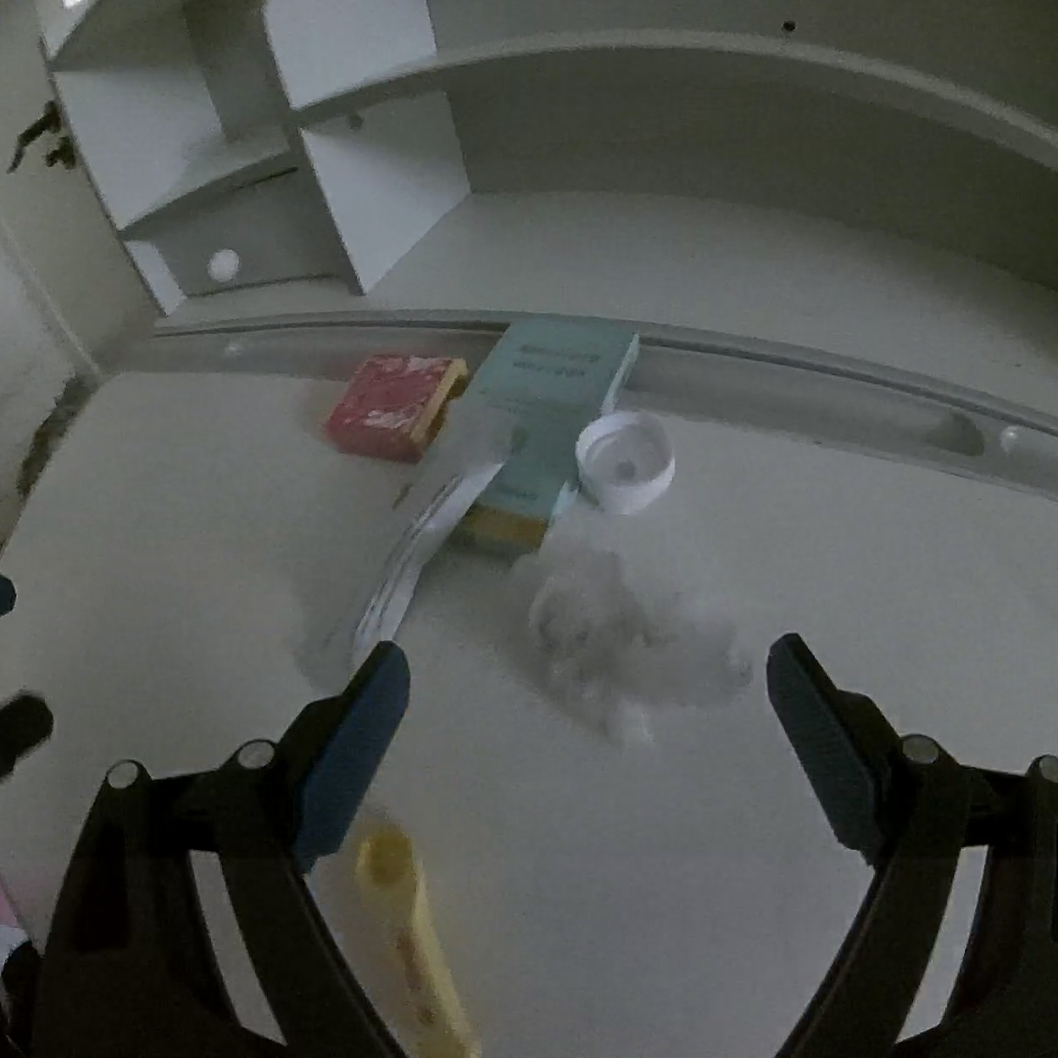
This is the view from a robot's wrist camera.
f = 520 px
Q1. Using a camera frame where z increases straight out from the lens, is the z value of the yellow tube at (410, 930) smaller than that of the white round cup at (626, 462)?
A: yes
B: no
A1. A: yes

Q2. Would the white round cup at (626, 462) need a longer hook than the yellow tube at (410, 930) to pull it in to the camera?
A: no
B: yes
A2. B: yes

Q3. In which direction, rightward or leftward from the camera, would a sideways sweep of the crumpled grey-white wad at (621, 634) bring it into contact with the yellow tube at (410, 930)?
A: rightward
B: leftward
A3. B: leftward

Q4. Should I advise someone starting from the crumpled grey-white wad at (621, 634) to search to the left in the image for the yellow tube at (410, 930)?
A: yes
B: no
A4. A: yes

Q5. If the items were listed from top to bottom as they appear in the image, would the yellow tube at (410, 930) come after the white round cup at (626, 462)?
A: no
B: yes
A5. B: yes

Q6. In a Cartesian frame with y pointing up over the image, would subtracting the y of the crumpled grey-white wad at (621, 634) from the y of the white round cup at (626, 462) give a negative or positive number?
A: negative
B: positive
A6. B: positive

